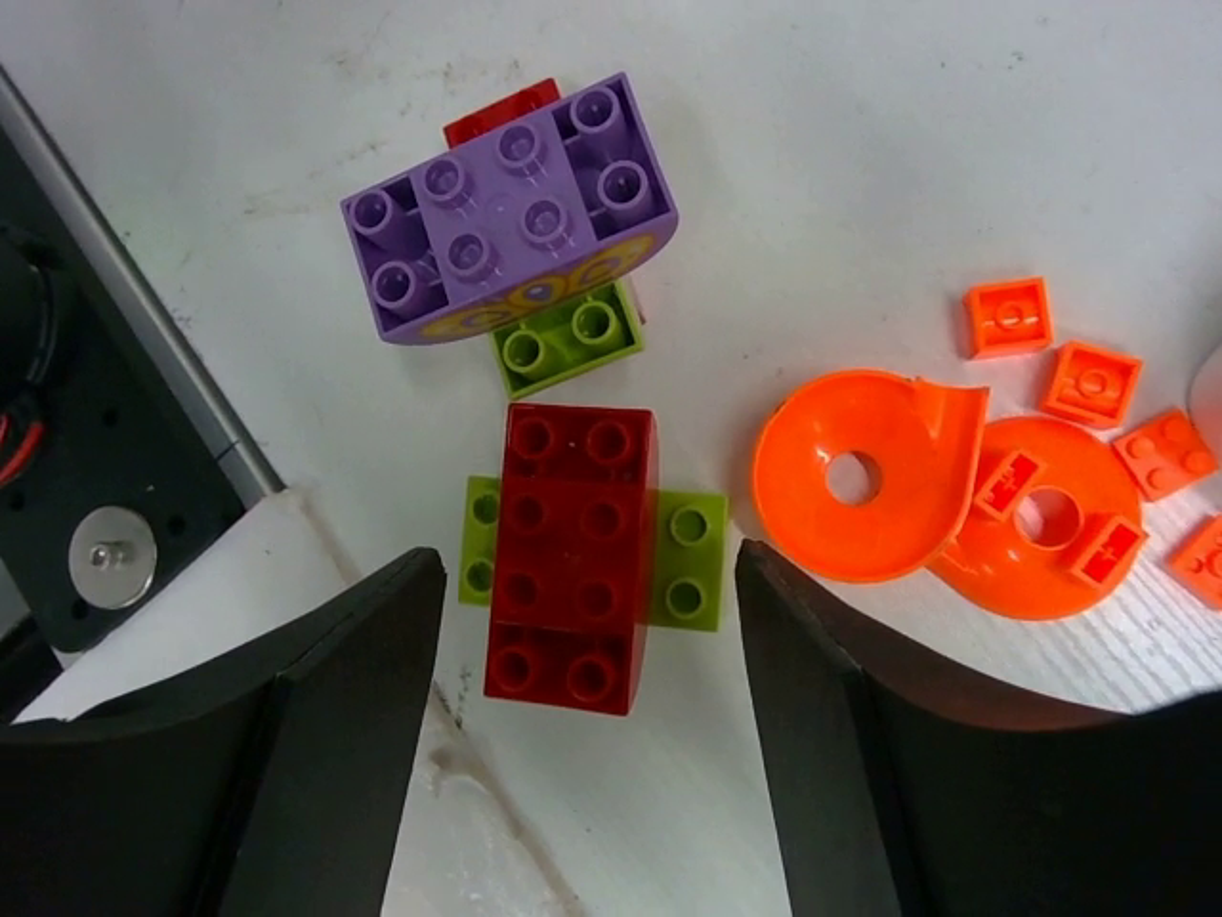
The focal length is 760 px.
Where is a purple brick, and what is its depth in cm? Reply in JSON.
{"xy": [548, 205], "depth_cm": 14.1}
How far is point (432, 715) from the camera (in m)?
0.201
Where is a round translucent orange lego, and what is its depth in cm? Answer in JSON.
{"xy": [913, 430], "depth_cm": 16.8}
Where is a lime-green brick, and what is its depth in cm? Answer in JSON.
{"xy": [592, 329], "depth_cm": 16.3}
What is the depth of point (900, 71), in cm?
18.8
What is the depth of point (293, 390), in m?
0.217
